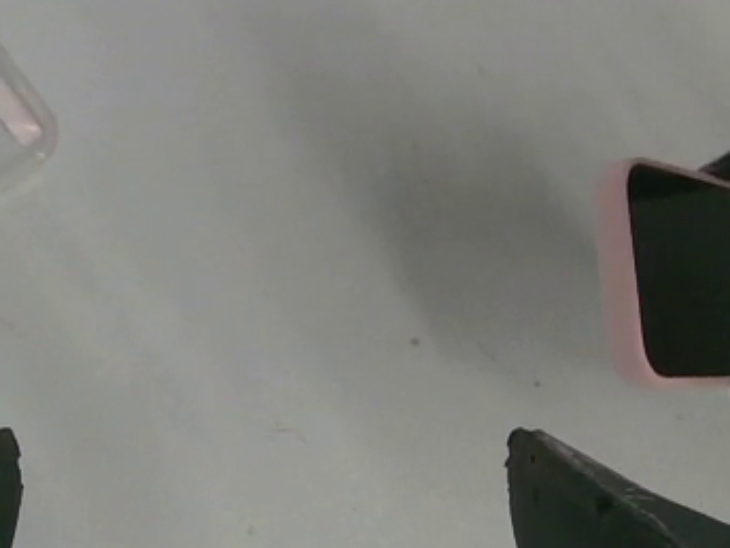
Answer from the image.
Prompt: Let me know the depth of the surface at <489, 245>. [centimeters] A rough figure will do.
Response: 38 cm

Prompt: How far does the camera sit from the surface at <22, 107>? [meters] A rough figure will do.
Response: 0.30 m

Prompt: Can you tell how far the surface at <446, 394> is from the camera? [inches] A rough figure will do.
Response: 14 in

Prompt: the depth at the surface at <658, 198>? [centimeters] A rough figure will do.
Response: 29 cm

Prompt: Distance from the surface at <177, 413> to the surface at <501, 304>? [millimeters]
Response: 154 mm

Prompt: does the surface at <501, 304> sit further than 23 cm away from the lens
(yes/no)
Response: yes

